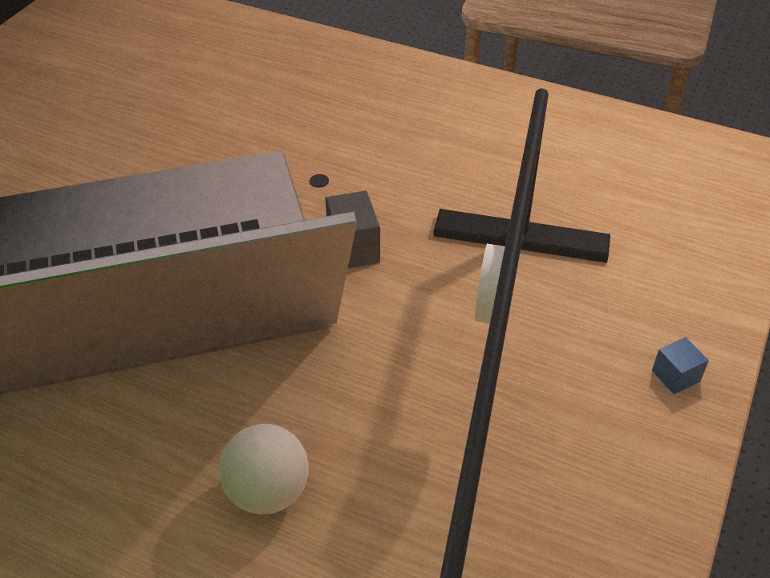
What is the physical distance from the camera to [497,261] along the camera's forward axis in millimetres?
643

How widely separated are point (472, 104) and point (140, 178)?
362mm

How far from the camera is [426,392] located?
75.1 centimetres

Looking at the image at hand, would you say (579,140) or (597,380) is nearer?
(597,380)

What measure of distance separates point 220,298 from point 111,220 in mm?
262

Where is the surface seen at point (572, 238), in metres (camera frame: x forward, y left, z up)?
(0.856, -0.171, 0.046)

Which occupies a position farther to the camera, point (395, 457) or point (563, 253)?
point (563, 253)

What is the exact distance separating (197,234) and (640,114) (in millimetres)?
489

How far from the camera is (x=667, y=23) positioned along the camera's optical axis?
66.14 inches

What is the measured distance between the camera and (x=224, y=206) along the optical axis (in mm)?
887

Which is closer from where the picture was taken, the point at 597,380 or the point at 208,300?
the point at 208,300

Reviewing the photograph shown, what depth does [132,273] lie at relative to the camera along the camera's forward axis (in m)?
0.581

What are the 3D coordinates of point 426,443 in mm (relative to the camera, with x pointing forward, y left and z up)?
(718, -32, -118)

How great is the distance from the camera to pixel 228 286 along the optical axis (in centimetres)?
64.6

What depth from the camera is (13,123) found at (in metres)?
0.997

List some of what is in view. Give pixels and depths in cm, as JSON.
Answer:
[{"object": "laptop", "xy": [164, 281], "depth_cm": 60.7}, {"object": "ball", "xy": [263, 469], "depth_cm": 63.5}]

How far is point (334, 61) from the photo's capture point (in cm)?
107.6

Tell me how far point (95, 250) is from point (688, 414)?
20.81 inches
